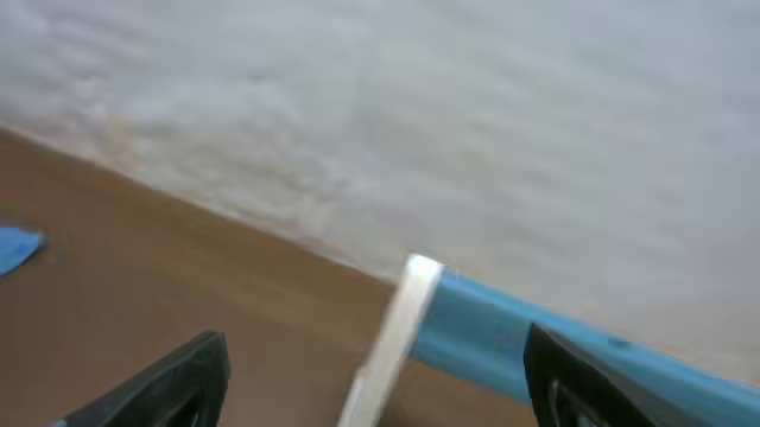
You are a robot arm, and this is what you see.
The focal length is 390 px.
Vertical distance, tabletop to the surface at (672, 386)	10.5 inches
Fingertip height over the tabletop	14.6 inches
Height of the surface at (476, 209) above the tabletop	6.9 inches
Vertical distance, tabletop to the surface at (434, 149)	9.3 inches
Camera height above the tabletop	17.8 inches
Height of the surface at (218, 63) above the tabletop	9.9 inches
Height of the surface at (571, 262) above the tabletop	5.8 inches
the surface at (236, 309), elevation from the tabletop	0.0 inches
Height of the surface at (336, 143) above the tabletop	7.8 inches
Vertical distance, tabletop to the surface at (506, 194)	8.3 inches
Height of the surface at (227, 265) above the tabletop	0.0 inches
